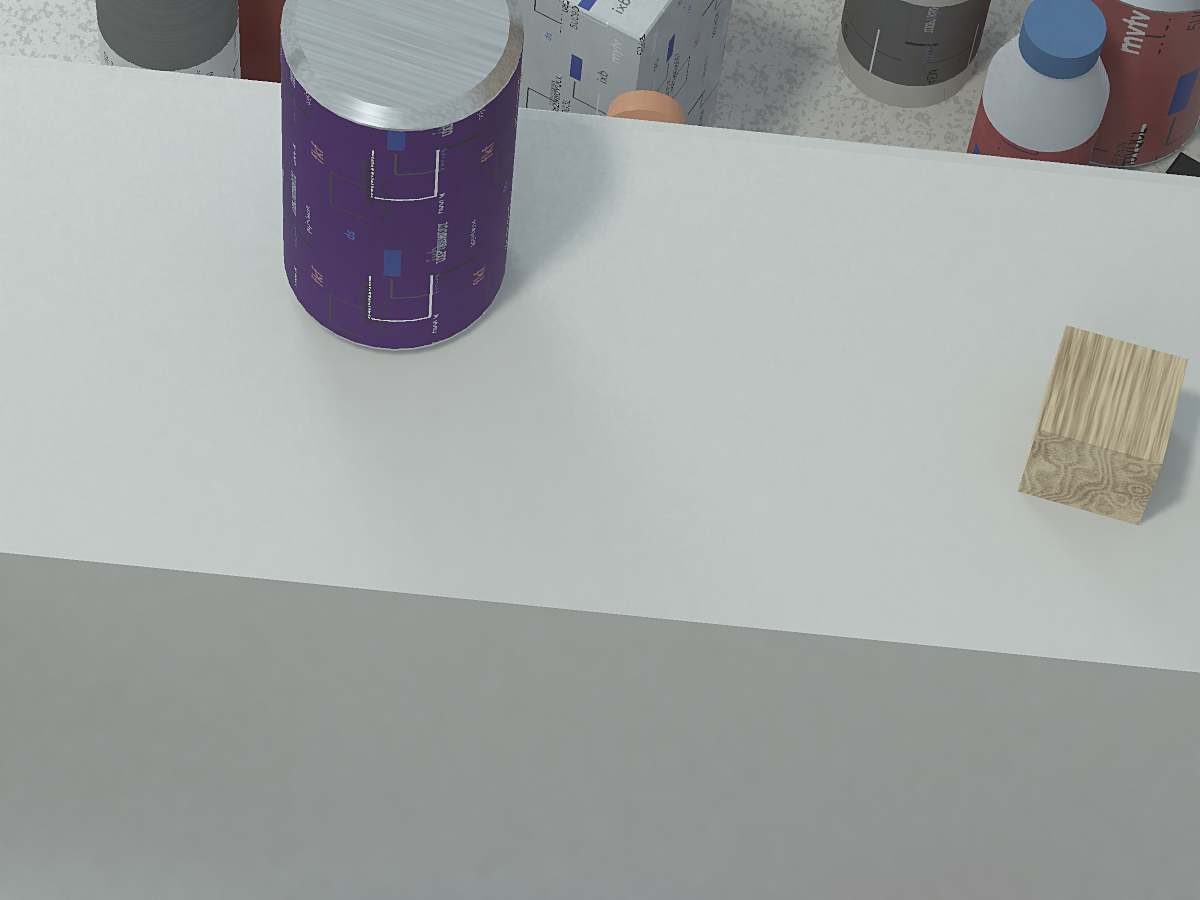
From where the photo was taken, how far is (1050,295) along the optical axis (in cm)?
115.3

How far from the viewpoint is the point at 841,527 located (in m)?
1.109

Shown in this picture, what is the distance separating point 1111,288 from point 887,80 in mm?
358

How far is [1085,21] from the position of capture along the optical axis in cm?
138.8

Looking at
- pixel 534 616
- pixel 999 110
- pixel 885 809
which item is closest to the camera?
pixel 534 616

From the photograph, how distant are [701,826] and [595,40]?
0.276 m

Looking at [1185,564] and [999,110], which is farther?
[999,110]

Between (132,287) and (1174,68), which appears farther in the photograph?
(1174,68)

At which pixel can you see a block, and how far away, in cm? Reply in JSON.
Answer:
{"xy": [1103, 425], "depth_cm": 108.9}

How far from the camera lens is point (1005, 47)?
1415 millimetres

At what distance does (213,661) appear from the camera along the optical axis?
1.137 meters

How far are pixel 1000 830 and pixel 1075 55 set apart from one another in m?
0.323

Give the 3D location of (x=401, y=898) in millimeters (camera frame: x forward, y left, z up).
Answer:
(1279, 66, -149)

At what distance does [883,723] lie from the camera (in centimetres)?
113.7

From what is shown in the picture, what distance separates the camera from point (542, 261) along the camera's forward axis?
114.8cm

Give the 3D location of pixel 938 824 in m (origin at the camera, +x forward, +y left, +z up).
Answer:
(1.195, -0.105, -0.117)

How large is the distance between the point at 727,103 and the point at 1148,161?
0.545 feet

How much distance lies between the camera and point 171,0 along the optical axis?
135.4 cm
